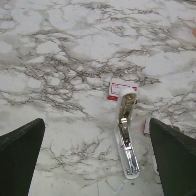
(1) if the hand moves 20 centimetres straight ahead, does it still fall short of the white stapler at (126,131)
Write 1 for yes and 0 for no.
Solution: 0
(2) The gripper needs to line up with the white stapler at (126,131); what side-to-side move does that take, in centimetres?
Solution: right by 4.9 centimetres
